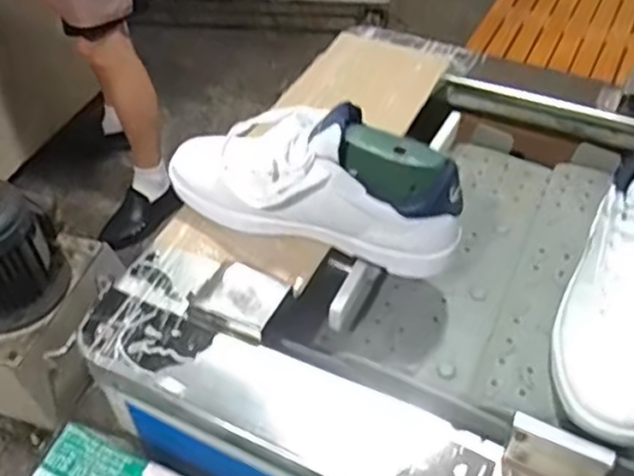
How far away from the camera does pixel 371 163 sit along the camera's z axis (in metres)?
0.572

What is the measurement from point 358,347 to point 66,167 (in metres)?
1.441

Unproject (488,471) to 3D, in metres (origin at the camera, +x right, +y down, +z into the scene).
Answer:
(0.124, 0.169, 0.490)

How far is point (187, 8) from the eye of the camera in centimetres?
225.7

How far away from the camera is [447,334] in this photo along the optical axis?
65.3cm

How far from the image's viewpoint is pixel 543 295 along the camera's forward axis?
0.669m

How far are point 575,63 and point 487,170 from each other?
41.8 centimetres

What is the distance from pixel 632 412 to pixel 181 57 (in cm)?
208.7

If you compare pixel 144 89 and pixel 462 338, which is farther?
pixel 144 89

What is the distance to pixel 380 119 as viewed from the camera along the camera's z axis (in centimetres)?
78.2

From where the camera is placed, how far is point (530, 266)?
701 mm

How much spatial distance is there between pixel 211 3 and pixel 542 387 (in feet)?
6.468

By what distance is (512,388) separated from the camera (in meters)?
0.600

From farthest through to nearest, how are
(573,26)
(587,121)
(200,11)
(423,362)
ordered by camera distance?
(200,11)
(573,26)
(587,121)
(423,362)

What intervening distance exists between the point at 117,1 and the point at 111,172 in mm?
583

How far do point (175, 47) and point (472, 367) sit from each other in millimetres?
1975

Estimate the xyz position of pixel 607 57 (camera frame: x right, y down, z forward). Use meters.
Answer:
(0.470, -0.292, 1.101)

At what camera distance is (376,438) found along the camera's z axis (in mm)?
515

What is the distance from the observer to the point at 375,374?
0.568m

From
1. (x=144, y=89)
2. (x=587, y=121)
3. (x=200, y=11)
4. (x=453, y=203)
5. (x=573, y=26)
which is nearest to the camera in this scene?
(x=453, y=203)

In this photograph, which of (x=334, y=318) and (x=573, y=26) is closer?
(x=334, y=318)

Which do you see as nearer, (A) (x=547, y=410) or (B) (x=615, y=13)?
(A) (x=547, y=410)

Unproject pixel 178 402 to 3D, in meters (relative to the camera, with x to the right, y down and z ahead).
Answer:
(-0.115, 0.137, 0.560)
